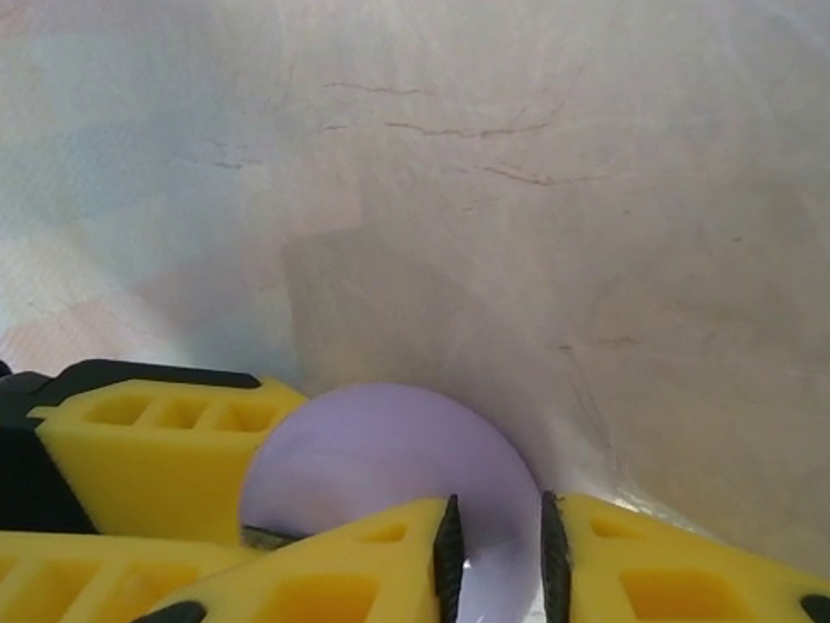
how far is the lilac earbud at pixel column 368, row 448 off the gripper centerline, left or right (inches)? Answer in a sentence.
Seen from the wrist camera, the lilac earbud at pixel column 368, row 448 is offset from the fingertips by 0.7 in to the left.
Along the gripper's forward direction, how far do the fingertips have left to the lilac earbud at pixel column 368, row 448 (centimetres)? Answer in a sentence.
In the gripper's forward direction, the gap from the tips to the lilac earbud at pixel column 368, row 448 measures 0.9 cm.
